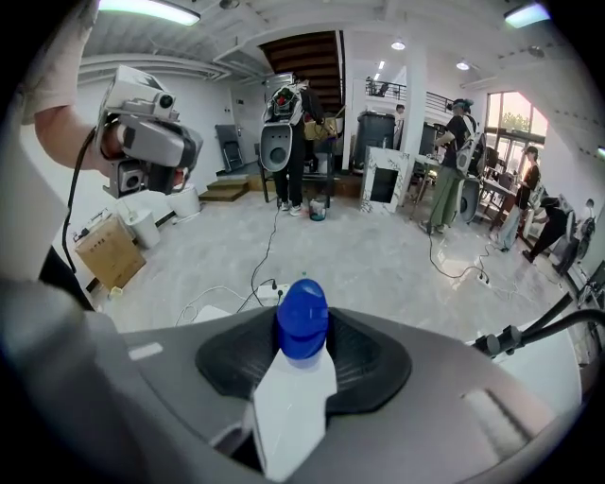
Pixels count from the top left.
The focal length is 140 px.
Of the two, the spot at (200,302) and the spot at (414,129), which is closest to the camera?
a) the spot at (414,129)
b) the spot at (200,302)
Answer:
b) the spot at (200,302)
Of the two, the spot at (221,250) and the spot at (317,201), which is closest to the camera?
a) the spot at (317,201)
b) the spot at (221,250)
Answer:
b) the spot at (221,250)
Of the two, the spot at (293,207) and the spot at (235,206), which is closest to the camera?
a) the spot at (293,207)
b) the spot at (235,206)
Answer:
a) the spot at (293,207)
Calculate the distance from the spot at (235,206) to the spot at (317,201).
a) 2.4m
b) 0.7m
c) 1.3m
d) 0.4m
Answer:
c) 1.3m
How much distance separates the camera from the spot at (344,125)?
a) 3.6m
b) 1.8m
Answer:
b) 1.8m
Between the spot at (414,129) and the spot at (293,207), how far is it?
a) 4.2m
b) 9.0m
c) 2.0m
d) 0.9m
Answer:
c) 2.0m
